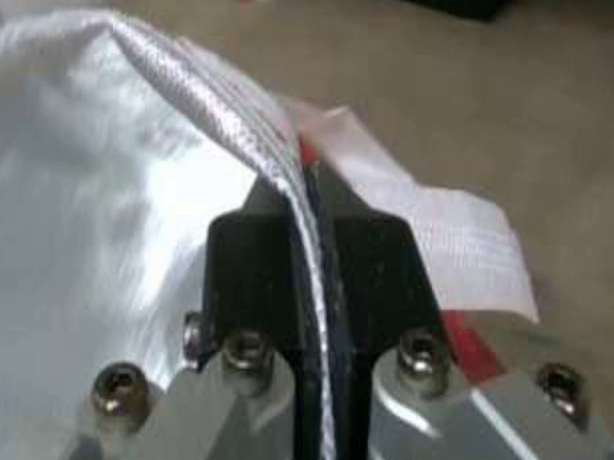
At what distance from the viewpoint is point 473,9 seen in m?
0.988

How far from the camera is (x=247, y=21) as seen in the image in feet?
3.886

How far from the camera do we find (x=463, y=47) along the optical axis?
962 millimetres

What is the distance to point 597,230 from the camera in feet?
2.347

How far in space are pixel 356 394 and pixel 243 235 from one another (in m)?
0.033

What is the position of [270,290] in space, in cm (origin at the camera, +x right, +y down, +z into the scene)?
(-0.7, 0.8, 11.1)

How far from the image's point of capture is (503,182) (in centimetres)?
78.7

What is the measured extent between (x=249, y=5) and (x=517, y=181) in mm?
630

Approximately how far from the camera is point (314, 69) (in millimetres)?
1032

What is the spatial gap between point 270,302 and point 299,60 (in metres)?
0.976

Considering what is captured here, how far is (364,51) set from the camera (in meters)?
1.022

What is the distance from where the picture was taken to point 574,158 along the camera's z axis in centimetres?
78.1

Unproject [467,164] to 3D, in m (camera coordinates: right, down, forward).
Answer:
(0.196, -0.062, 0.819)

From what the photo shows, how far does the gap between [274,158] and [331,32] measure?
3.212ft

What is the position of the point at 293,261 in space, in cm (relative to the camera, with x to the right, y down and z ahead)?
(-0.3, 0.4, 11.9)

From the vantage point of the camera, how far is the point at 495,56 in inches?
36.61
